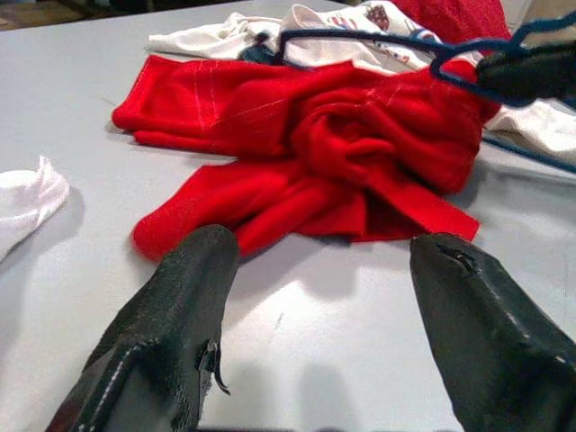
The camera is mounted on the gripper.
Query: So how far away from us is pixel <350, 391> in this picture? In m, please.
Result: ~0.147 meters
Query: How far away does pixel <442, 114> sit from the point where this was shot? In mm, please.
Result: ~246 millimeters
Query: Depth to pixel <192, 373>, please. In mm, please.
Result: ~68 millimeters
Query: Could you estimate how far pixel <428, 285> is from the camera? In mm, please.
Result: ~89 millimeters
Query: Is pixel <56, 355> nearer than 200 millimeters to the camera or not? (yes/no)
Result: yes
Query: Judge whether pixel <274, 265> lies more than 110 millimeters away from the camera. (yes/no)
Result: yes
